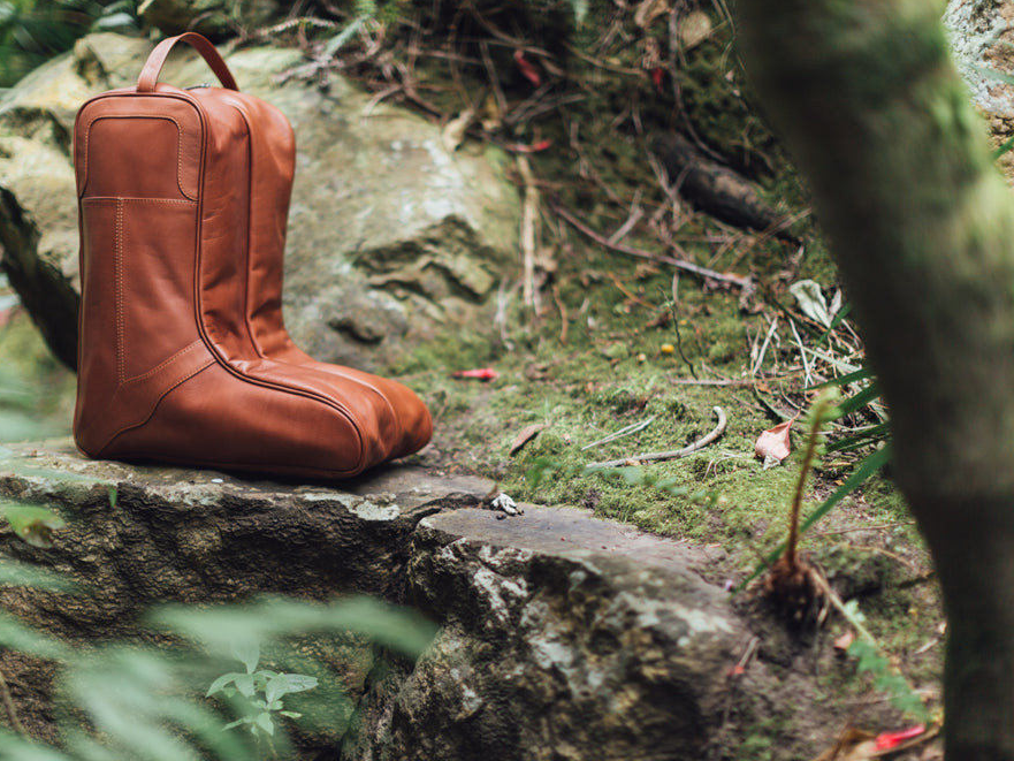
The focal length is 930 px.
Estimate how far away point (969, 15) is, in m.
1.013
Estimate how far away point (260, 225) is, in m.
1.085
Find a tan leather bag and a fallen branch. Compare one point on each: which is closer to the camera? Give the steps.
Tan leather bag: at (206, 293), depth ≈ 102.6 cm
Fallen branch: at (652, 256), depth ≈ 143.9 cm
Compare the depths: 102.6 < 143.9
Closer: tan leather bag
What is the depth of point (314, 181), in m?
1.472
